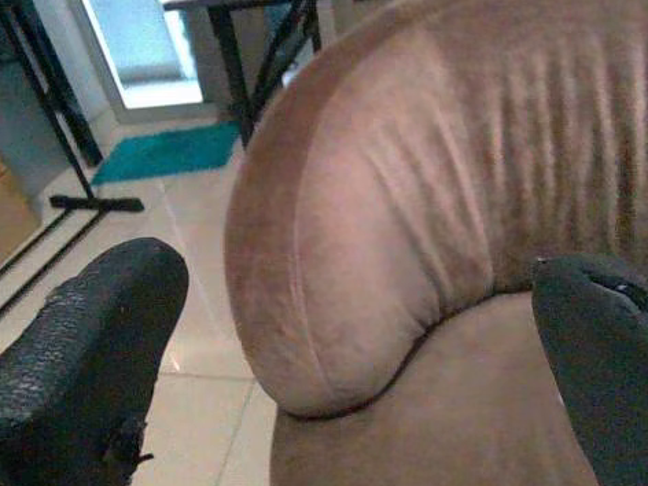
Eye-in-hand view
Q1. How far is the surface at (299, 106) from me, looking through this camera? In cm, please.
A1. 55.8 cm.

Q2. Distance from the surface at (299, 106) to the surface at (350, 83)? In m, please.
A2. 0.058 m.

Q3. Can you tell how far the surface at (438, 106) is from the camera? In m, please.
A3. 0.589 m.

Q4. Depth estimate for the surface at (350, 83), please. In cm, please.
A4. 56.6 cm.

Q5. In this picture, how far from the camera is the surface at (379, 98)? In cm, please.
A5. 56.8 cm.

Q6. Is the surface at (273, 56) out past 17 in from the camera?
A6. Yep.

